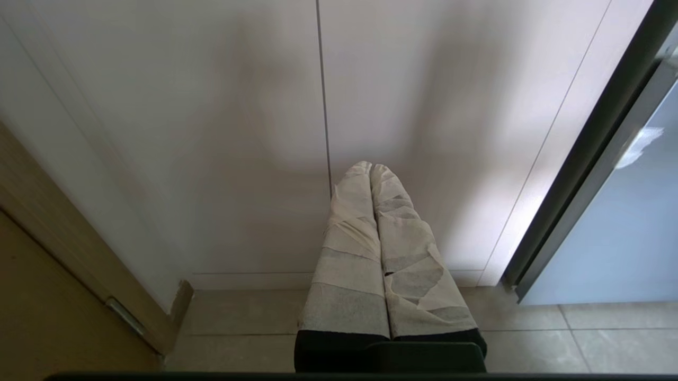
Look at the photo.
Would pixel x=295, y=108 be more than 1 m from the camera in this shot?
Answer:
No
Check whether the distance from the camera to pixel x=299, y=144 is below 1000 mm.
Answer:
Yes
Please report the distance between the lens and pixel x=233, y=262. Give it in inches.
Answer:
The camera is 40.6 in from pixel x=233, y=262.
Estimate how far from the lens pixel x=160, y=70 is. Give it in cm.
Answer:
Depth: 60.1 cm.
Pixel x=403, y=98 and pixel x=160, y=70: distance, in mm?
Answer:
Best guess: 433 mm.
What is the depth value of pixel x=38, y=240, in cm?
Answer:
The camera is 57.7 cm from pixel x=38, y=240.
